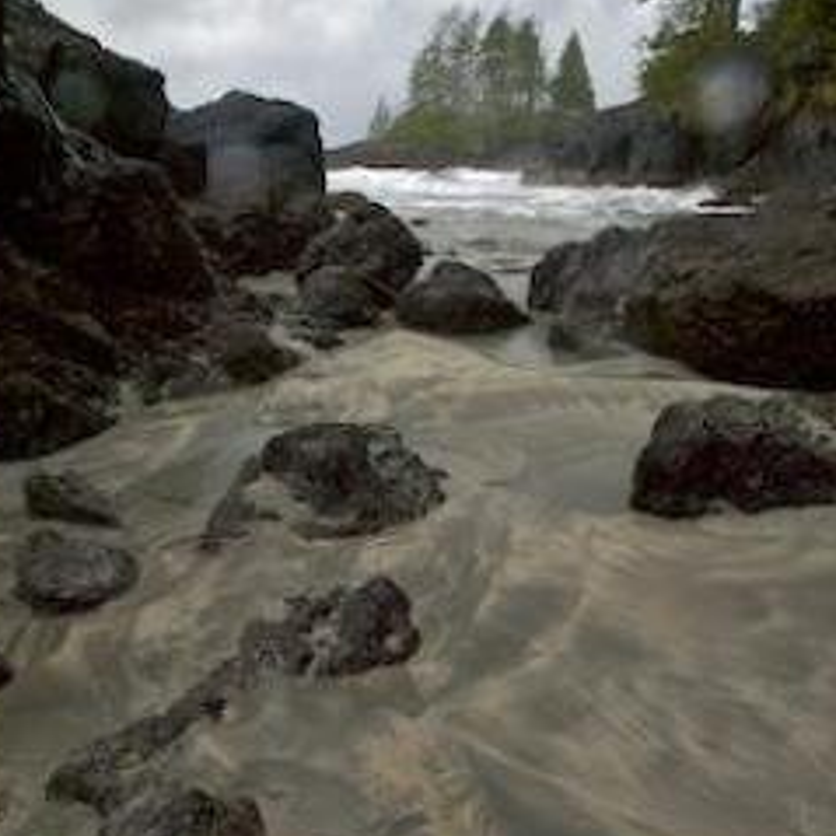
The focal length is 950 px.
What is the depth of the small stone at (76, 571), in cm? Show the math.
Edge pixels: (14, 571), (139, 571)
True size ≈ 32.9 cm
Apparent size = 139 − 14 = 125 px
Depth = focal length × true size ÷ apparent size = 950 × 32.9 ÷ 125 = 250.0 cm
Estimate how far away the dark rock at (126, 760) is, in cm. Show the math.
Edge pixels: (67, 803), (213, 696)
True size ≈ 34.3 cm
Apparent size = √((213 − 67)² + (803 − 696)²) = 181 px
Depth = focal length × true size ÷ apparent size = 950 × 34.3 ÷ 181 = 180.0 cm
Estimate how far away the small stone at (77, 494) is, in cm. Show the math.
Edge pixels: (22, 498), (116, 508)
True size ≈ 30.2 cm
Apparent size = √((116 − 22)² + (508 − 498)²) = 95 px
Depth = focal length × true size ÷ apparent size = 950 × 30.2 ÷ 95 = 302.0 cm
